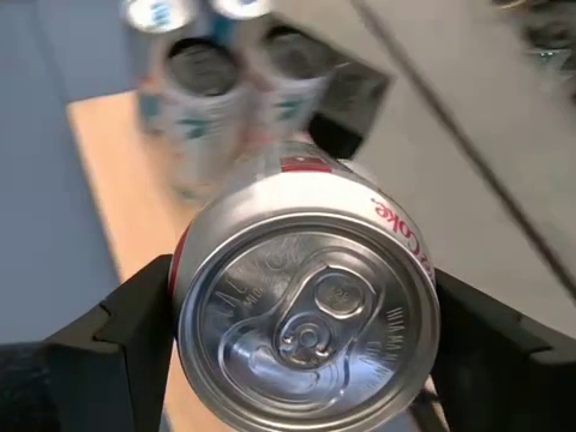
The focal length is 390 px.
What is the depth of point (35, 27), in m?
0.501
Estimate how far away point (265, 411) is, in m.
0.085
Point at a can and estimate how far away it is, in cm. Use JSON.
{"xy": [303, 274], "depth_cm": 8.0}
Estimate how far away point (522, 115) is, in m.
2.038
